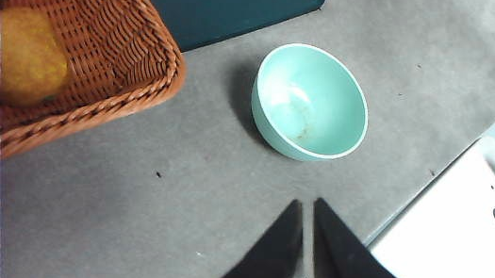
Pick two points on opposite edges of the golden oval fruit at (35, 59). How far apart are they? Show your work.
Physical size ≈ 6.7 cm
Edge pixels: (35, 9), (35, 104)
Size in the image = 104 − 9 = 95 px
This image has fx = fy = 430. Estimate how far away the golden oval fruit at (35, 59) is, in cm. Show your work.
Distance = focal length × physical size ÷ size in the image = 430 × 6.7 ÷ 95 = 30.3 cm
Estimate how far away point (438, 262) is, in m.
0.466
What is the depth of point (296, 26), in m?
0.518
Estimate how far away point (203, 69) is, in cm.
42.2
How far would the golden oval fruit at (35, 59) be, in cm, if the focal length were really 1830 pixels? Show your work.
Distance = focal length × physical size ÷ size in the image = 1830 × 6.7 ÷ 95 = 129.1 cm
